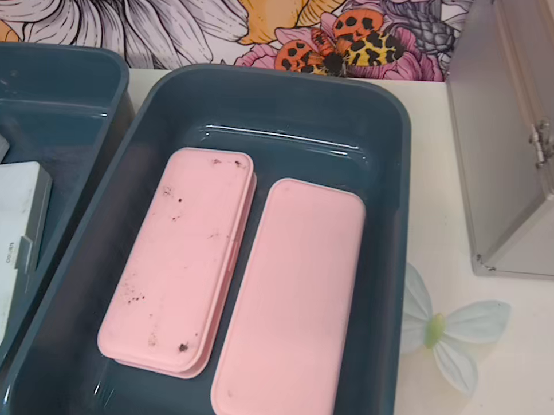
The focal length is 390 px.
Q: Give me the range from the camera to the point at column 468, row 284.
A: 34.6 cm
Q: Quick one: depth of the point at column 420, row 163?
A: 41.5 cm
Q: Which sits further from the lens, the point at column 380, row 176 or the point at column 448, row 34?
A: the point at column 448, row 34
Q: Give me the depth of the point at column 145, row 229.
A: 34.9 cm
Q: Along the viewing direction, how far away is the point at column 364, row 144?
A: 41.2 cm
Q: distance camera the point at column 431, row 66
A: 49.8 cm
